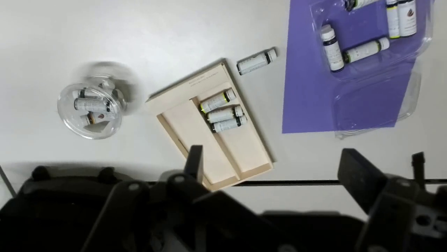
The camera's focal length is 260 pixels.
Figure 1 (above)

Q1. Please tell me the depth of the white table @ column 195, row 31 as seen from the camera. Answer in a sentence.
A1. Its depth is about 48.6 centimetres.

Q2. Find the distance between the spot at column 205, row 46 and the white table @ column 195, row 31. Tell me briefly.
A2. About 3.1 centimetres, straight-line.

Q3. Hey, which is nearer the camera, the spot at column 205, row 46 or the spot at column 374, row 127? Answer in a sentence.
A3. It's the spot at column 205, row 46.

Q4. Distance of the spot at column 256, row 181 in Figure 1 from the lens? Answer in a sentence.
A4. The camera is 68.0 centimetres from the spot at column 256, row 181 in Figure 1.

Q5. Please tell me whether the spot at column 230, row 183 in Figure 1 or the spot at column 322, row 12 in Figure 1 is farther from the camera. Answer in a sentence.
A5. The spot at column 230, row 183 in Figure 1 is further away.

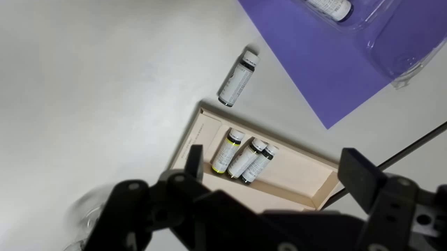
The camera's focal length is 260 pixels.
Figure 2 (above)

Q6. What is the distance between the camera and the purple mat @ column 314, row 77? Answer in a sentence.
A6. Its depth is about 38.5 centimetres.

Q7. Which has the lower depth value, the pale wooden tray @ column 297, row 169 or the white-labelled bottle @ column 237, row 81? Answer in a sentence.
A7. I'd say the white-labelled bottle.

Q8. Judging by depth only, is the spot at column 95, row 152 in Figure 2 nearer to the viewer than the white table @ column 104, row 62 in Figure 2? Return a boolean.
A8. False

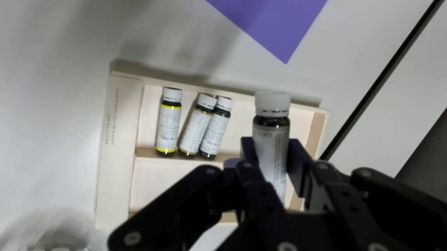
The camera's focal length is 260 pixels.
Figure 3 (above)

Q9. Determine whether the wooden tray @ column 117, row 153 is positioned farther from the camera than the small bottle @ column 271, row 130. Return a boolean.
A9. True

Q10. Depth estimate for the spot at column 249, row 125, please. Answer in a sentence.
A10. Its depth is about 35.3 centimetres.

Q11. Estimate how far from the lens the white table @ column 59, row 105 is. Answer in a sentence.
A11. It's 27.8 centimetres away.

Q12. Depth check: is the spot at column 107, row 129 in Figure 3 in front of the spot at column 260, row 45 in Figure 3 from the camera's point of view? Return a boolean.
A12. True

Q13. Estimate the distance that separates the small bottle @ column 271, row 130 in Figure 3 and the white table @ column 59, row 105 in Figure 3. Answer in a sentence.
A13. That's roughly 24.4 centimetres.

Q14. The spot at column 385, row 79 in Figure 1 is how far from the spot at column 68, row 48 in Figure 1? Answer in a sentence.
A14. It's about 64.0 centimetres.

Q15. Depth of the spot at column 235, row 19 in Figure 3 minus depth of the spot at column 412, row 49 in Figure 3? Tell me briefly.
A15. -9.9 centimetres.

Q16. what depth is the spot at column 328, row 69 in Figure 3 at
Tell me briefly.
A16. Looks like 37.4 centimetres.

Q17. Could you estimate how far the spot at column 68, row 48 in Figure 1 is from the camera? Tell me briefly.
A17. Somewhere near 49.9 centimetres.

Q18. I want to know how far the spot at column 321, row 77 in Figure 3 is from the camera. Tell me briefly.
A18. Somewhere near 37.3 centimetres.

